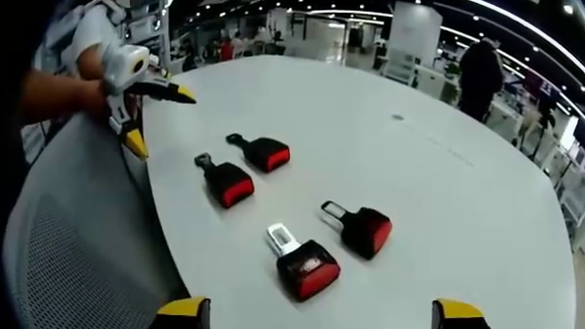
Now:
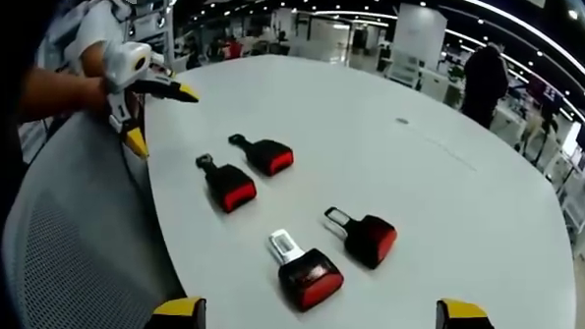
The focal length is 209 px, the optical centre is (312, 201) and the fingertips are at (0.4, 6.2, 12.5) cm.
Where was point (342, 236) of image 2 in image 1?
[339, 228]
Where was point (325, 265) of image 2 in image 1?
[322, 256]
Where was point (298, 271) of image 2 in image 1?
[295, 262]
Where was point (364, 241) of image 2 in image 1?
[360, 232]
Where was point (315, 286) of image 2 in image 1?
[312, 276]
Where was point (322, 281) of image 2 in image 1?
[320, 271]
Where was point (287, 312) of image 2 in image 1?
[285, 303]
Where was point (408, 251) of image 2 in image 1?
[404, 244]
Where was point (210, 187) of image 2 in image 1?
[209, 184]
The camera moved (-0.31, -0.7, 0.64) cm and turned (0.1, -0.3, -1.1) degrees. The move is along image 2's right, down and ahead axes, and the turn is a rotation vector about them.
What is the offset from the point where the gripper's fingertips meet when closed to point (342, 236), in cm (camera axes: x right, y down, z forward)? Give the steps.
In image 1: (339, 228)
Lens distortion: small
Without the rotation = (339, 228) rotated by (-0.1, 0.3, 1.1) degrees = (340, 229)
Disparity in y = 229 - 236 = -7 px, too small to triangulate
Depth by eye: about 25.3 cm
Right of the camera: about 3.8 cm
Down from the camera: about 4.3 cm
From the fingertips = (right, down, depth) - fingertips = (3.8, 4.3, 25.3) - (0.4, 6.2, 12.5) = (3.4, -1.9, 12.8) cm
Is that point where the fingertips would close? no
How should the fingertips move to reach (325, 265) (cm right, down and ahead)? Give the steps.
In image 1: (322, 256)
Lens distortion: small
Without the rotation = (322, 256) rotated by (-0.1, 0.3, 1.1) degrees = (322, 257)
Disparity in y = 257 - 265 = -8 px, too small to triangulate
Depth by eye: about 19.9 cm
Right of the camera: about 1.4 cm
Down from the camera: about 6.4 cm
From the fingertips = (right, down, depth) - fingertips = (1.4, 6.4, 19.9) - (0.4, 6.2, 12.5) = (1.0, 0.2, 7.4) cm
Is that point where the fingertips would close? no
